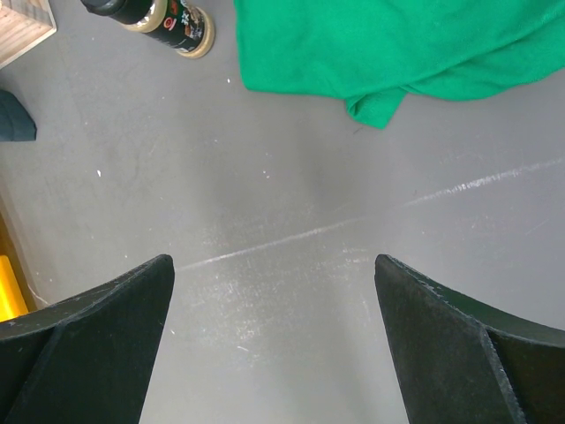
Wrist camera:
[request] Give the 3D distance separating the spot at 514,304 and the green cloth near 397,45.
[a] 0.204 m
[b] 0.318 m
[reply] a
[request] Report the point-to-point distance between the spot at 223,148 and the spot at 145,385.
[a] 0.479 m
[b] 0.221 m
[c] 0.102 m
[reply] b
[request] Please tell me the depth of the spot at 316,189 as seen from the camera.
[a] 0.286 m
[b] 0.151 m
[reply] a
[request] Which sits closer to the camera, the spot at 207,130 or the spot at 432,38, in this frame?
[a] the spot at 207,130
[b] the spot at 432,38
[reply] b
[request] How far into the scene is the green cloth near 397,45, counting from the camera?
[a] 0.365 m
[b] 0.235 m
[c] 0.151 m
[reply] b
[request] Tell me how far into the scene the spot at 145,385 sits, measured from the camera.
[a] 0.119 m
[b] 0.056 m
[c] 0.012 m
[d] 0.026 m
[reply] a
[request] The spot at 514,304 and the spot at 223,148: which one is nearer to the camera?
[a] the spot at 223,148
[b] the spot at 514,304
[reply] b
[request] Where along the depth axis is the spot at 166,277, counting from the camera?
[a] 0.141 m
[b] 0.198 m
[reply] a
